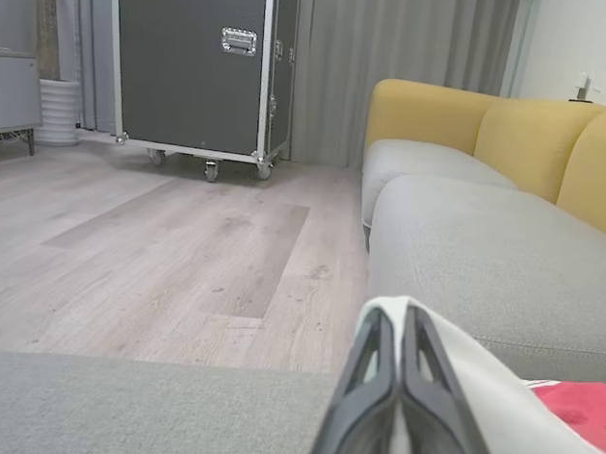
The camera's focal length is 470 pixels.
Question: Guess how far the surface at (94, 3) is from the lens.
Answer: about 3.48 m

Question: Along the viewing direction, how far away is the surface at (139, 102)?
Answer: about 2.52 m

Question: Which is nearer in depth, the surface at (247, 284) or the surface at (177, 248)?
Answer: the surface at (247, 284)

